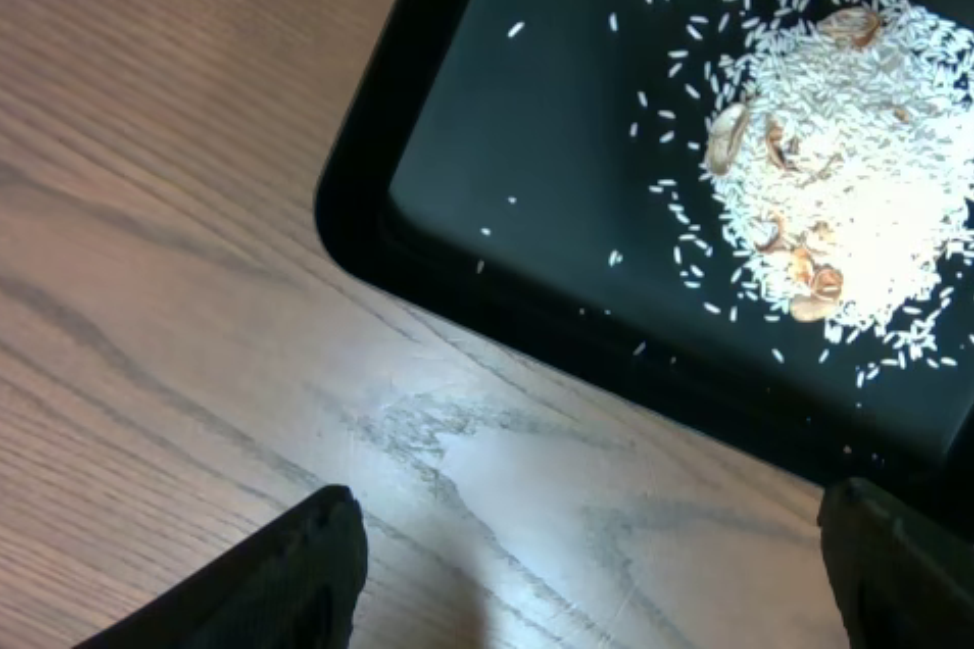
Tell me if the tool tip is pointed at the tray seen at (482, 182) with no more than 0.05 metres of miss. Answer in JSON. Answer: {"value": true}
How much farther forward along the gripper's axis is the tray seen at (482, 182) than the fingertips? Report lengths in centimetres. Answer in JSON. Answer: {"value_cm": 17.4}
